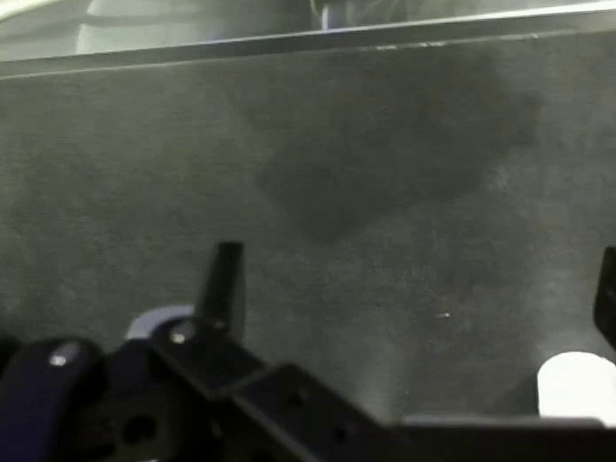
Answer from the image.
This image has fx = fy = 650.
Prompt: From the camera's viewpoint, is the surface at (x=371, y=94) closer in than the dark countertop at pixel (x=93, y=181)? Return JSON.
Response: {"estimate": true}

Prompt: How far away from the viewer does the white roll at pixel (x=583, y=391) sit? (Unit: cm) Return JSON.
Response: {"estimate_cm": 40.2}

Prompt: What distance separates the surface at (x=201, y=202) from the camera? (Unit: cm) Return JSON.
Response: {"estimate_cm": 42.9}

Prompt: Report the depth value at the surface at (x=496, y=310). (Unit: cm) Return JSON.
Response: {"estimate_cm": 42.3}

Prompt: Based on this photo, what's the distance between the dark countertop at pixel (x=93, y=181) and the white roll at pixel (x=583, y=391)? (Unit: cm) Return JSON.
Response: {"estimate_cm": 34.4}

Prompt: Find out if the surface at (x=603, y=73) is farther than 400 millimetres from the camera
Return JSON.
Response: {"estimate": false}

